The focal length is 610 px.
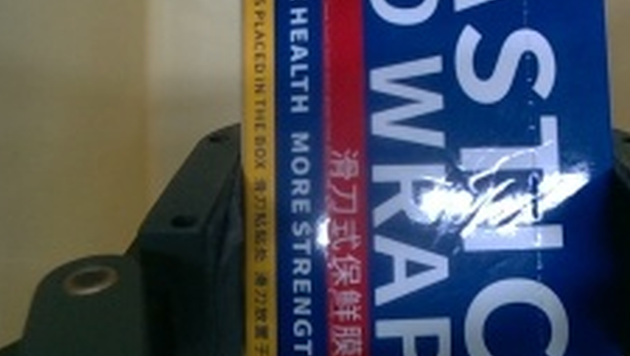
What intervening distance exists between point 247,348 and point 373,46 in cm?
4.8

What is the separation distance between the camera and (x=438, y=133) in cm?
8.9

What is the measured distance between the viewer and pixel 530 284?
0.089 meters

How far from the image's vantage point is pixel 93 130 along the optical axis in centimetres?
19.9

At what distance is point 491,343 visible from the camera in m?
0.088

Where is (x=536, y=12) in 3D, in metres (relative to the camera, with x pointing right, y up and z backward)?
(0.034, 0.026, -0.090)

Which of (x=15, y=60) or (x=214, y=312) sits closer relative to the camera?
(x=214, y=312)

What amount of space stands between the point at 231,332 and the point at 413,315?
26 mm

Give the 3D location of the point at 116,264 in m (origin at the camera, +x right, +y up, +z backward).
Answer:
(-0.023, -0.010, -0.074)

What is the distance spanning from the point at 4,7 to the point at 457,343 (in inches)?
4.68

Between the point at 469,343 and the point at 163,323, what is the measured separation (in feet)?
0.139

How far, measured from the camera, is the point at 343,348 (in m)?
0.088

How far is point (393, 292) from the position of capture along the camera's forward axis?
8.8cm

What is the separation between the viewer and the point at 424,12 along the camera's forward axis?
9.0 cm

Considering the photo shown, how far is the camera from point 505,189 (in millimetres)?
89

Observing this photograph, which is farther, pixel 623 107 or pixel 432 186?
pixel 623 107

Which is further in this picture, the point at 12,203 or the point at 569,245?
the point at 12,203

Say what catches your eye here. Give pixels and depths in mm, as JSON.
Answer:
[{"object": "plastic wrap box", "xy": [432, 130], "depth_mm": 89}]
